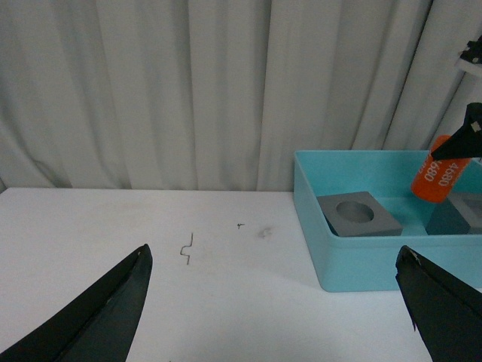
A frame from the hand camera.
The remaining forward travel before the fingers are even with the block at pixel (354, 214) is 27.1 cm.
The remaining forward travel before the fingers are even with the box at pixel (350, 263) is 19.1 cm.
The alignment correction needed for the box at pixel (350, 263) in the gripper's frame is 12.5 cm right and 19.5 cm down.
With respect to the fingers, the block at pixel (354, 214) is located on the right.
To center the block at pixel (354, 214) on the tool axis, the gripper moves 15.3 cm right and 18.0 cm down.
